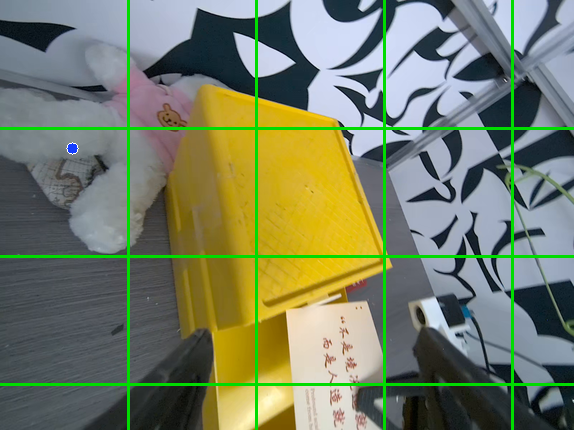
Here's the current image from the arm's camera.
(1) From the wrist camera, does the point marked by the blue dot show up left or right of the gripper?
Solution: Easy: left.
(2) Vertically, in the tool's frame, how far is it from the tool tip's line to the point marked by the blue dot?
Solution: 1.9 cm up in the tool frame.
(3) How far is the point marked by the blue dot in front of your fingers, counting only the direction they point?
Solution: Around 21.2 cm to go.
